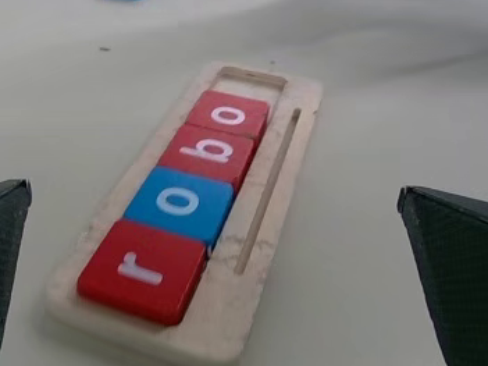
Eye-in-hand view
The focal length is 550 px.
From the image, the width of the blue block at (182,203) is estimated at 3.0 cm.
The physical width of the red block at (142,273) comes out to 3.0 cm.
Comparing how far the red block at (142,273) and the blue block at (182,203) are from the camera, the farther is the blue block.
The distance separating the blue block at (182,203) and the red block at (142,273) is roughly 3.2 cm.
